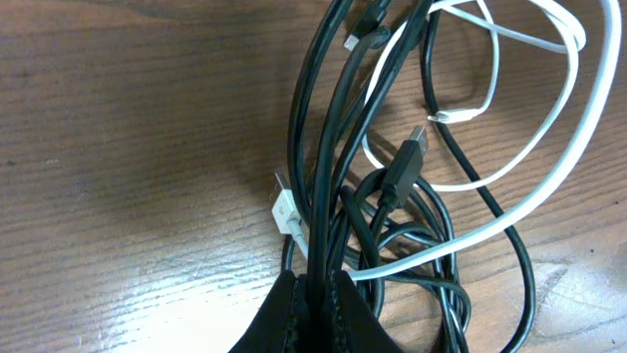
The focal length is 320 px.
Question: Compute the norm of the vector from pixel column 206, row 269 to pixel column 115, row 173.
a) 2 in
b) 4 in
Answer: a) 2 in

Question: Work out how far pixel column 245, row 253 is from the camera's viewpoint.
a) 6 in
b) 2 in
c) 4 in
d) 1 in
Answer: a) 6 in

Question: How far away from the viewer does pixel column 85, row 249 sit?
a) 10 in
b) 5 in
Answer: b) 5 in

Question: ok so pixel column 303, row 114 and pixel column 521, row 96, which one is further away from the camera in this shot
a) pixel column 521, row 96
b) pixel column 303, row 114
Answer: a) pixel column 521, row 96

Question: Not the pixel distance, the real one: how far is pixel column 521, row 96 from pixel column 85, row 249?
a) 6 in
b) 16 in
c) 10 in
d) 4 in
Answer: c) 10 in

Question: Compute the depth of pixel column 206, row 269 in camera coordinates.
a) 10 in
b) 6 in
c) 29 in
d) 17 in
Answer: b) 6 in

Question: distance from camera to pixel column 207, row 168?
a) 11 in
b) 6 in
Answer: b) 6 in

Question: I'm checking: pixel column 115, row 173 further than 10 in from the camera?
a) No
b) Yes
Answer: a) No

